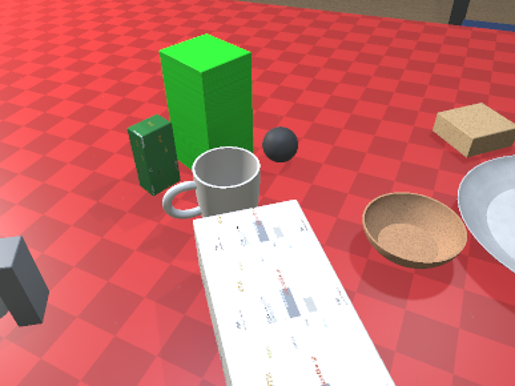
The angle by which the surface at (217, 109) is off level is 90°.
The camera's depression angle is 41°.
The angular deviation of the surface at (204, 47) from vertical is 90°.
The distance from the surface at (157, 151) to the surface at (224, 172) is 8 cm.
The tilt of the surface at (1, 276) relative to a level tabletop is 89°.
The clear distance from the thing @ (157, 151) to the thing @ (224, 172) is 5 cm.
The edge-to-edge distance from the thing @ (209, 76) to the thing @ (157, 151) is 2 cm.
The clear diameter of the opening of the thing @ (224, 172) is 7 cm.
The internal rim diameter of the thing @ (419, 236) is 10 cm.
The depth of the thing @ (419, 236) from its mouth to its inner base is 3 cm.
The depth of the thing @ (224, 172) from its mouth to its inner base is 7 cm.
